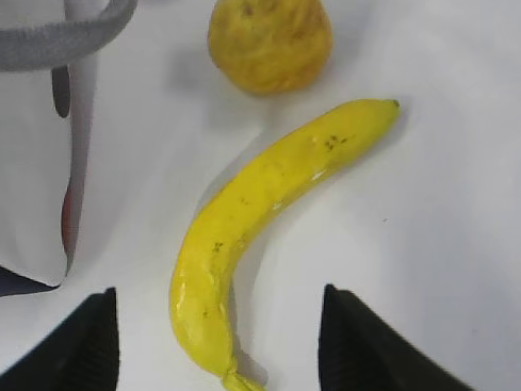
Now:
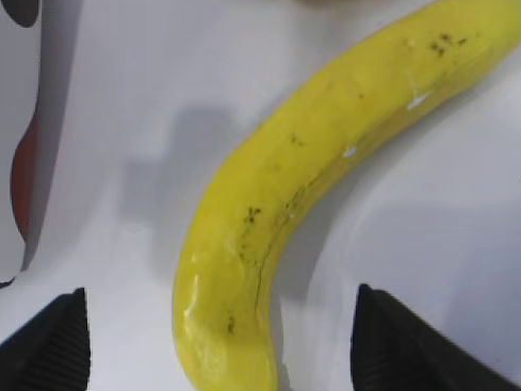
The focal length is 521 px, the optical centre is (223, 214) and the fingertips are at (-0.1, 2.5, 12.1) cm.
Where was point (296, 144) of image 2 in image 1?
[244, 203]
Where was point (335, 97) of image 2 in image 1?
[267, 174]
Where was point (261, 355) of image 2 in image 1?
[223, 329]
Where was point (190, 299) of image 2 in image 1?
[180, 297]
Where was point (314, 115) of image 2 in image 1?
[254, 185]
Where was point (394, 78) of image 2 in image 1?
[303, 162]
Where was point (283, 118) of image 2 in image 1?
[235, 187]
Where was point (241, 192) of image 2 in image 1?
[210, 233]
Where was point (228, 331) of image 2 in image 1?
[203, 316]
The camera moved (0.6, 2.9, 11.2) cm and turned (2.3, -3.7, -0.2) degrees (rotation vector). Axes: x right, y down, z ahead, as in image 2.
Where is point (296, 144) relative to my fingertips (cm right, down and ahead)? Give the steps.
In image 1: (244, 203)
Lens distortion: small
With the camera's turn undone = (244, 203) rotated by (-2.3, 3.7, 0.2) degrees = (278, 224)
Disparity in y = 224 - 144 = 80 px
Pixels from centre = 224 - 214 = 10 px
Depth = (focal length * move down - pixels from centre * move ahead) / disparity = (521 * 2.9 - 10 * 11.2) / 80 = (1510.9 - 112) / 80 = 1398.9 / 80 = 17.5 cm
Right of the camera = (x - centre x) * depth / focal length = (296 - 223) * 17.5 / 521 = 2.5 cm
Down from the camera = (y - centre y) * depth / focal length = (144 - 214) * 17.5 / 521 = -2.4 cm
From the fingertips = (right, down, depth) - fingertips = (2.5, -2.4, 17.5) - (-0.1, 2.5, 12.1) = (2.6, -4.9, 5.4) cm
Between the fingers? no
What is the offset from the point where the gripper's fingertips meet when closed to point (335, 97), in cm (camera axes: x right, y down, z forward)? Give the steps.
In image 1: (267, 174)
Lens distortion: small
With the camera's turn undone = (267, 174) rotated by (-2.3, 3.7, 0.2) degrees = (301, 195)
Disparity in y = 195 - 97 = 98 px
Pixels from centre = 195 - 214 = -19 px
Depth = (focal length * move down - pixels from centre * move ahead) / disparity = (521 * 2.9 - (-19) * 11.2) / 98 = (1510.9 - (-212.8)) / 98 = 1723.7 / 98 = 17.6 cm
Right of the camera = (x - centre x) * depth / focal length = (335 - 223) * 17.6 / 521 = 3.8 cm
Down from the camera = (y - centre y) * depth / focal length = (97 - 214) * 17.6 / 521 = -4.0 cm
From the fingertips = (right, down, depth) - fingertips = (3.8, -4.0, 17.6) - (-0.1, 2.5, 12.1) = (3.9, -6.5, 5.5) cm
Between the fingers? no
